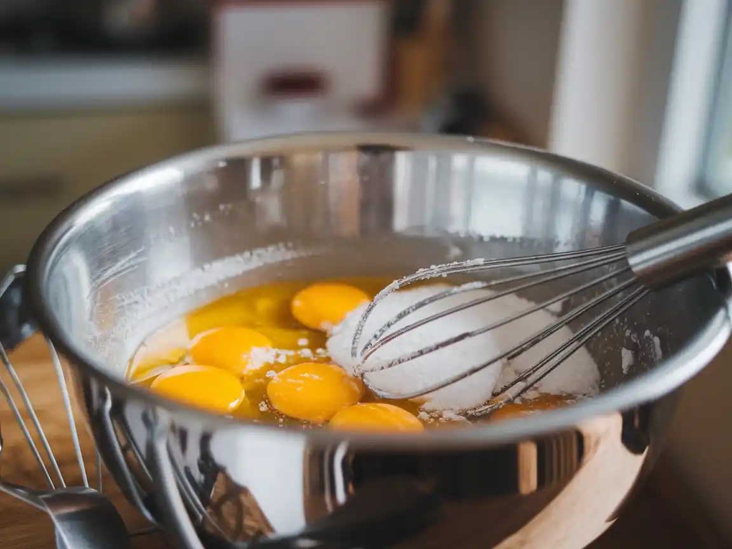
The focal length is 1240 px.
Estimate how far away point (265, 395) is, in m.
0.512
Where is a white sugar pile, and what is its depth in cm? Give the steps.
Location: (465, 350)
Edge pixels: (331, 337), (596, 365)
Apparent size = √((596 - 331)² + (365 - 337)²) = 266 px
True size ≈ 11.2 cm
Distance from the camera = focal length × true size / apparent size = 1240 × 11.2 / 266 = 52.2 cm
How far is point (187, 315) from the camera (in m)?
0.557
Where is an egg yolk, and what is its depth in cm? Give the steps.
Location: (313, 391)
Edge pixels: (267, 393), (363, 389)
Apparent size = √((363 - 267)² + (393 - 389)²) = 96 px
True size ≈ 3.8 cm
Distance from the camera = focal length × true size / apparent size = 1240 × 3.8 / 96 = 49.1 cm
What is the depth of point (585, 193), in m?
0.513
